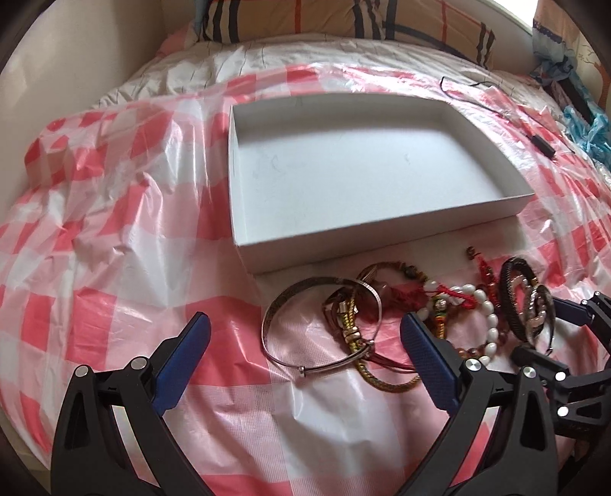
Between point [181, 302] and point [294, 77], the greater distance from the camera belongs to point [294, 77].
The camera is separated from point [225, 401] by 9.6cm.
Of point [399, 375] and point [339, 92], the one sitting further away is point [339, 92].
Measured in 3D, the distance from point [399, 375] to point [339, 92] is 26.9cm.
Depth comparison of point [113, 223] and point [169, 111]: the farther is point [169, 111].
